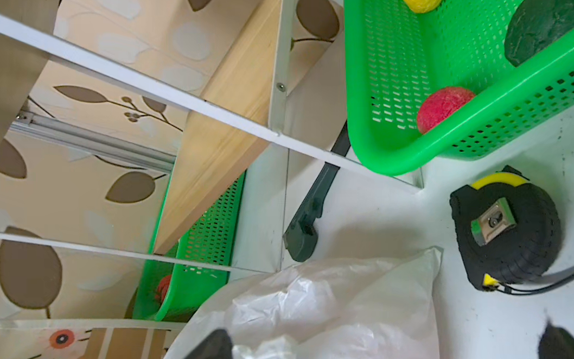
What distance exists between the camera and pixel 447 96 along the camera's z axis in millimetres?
255

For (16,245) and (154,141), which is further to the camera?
(154,141)

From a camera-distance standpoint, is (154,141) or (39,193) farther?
(154,141)

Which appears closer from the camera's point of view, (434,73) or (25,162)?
(434,73)

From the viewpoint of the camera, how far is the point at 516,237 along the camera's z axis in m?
0.201

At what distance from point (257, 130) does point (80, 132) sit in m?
0.791

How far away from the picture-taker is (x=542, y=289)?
0.200m

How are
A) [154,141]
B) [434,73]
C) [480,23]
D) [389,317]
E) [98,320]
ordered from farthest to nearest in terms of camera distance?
1. [154,141]
2. [98,320]
3. [434,73]
4. [480,23]
5. [389,317]

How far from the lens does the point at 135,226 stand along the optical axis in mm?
935

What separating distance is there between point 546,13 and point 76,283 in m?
0.894

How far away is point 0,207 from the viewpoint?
850 millimetres

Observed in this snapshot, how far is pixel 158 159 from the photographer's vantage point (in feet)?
3.250

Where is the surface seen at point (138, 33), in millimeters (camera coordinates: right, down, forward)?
(-240, -237, 696)

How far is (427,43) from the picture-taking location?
0.357 meters

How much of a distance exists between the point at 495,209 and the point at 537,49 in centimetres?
9.8

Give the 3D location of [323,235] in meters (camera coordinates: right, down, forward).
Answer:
(0.050, 0.065, 0.474)

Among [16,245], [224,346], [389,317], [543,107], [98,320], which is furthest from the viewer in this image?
[16,245]

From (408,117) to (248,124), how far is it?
5.43 inches

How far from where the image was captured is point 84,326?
65.3 centimetres

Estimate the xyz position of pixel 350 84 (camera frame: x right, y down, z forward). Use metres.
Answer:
(0.056, -0.077, 0.307)

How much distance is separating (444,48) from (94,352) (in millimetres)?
621

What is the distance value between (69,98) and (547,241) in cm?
89.6

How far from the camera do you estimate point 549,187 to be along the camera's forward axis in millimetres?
215
